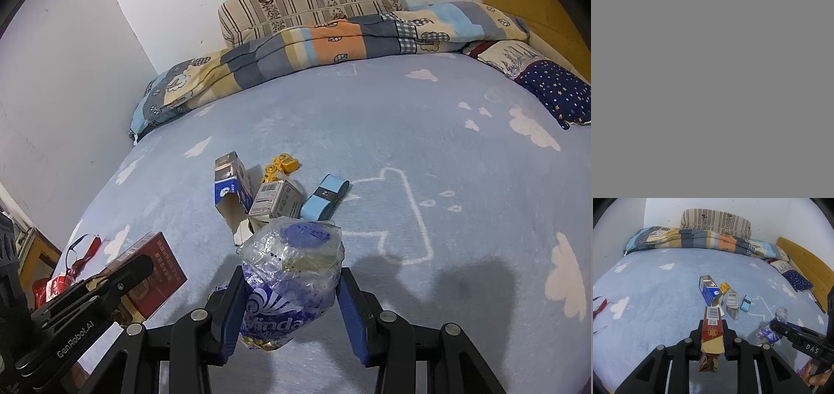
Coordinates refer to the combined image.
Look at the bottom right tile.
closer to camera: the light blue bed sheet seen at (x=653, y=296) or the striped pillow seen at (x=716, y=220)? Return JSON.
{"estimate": "light blue bed sheet"}
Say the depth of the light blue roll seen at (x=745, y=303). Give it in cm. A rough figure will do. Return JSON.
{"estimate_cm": 28}
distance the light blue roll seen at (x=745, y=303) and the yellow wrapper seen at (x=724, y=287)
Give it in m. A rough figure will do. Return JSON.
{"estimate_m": 0.08}
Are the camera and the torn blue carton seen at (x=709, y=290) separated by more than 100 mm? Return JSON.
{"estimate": true}
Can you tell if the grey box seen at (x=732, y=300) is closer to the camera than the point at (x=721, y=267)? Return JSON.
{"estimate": true}
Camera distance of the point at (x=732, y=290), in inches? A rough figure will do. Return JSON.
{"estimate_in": 11}
